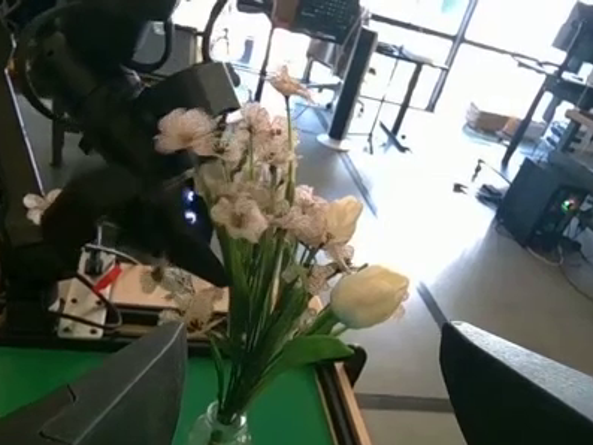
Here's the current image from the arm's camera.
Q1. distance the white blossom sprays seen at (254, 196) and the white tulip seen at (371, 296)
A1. 98 mm

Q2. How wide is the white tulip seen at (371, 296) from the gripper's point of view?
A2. 31 mm

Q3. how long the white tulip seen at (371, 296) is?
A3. 47 mm

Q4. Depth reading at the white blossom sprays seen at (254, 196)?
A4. 309 mm

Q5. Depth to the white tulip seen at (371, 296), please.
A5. 272 mm

